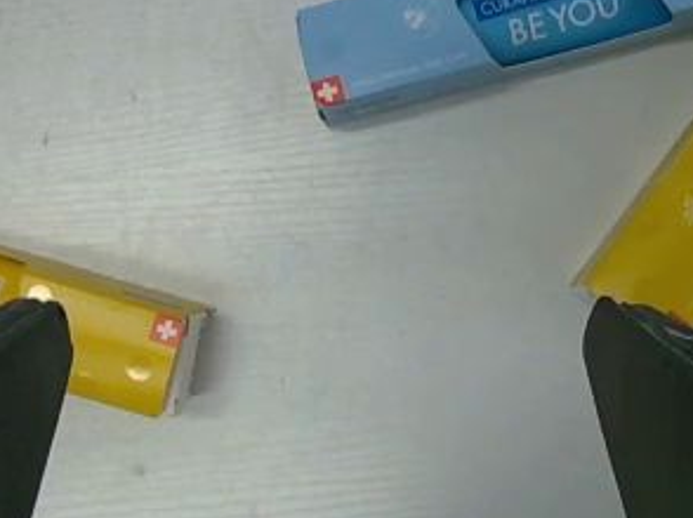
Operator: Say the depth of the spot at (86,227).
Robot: ~35.5 cm
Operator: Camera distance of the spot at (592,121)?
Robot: ~34.1 cm
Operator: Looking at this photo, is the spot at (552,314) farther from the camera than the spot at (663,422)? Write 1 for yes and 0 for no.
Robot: 1
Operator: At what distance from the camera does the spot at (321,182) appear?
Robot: ~34.9 cm
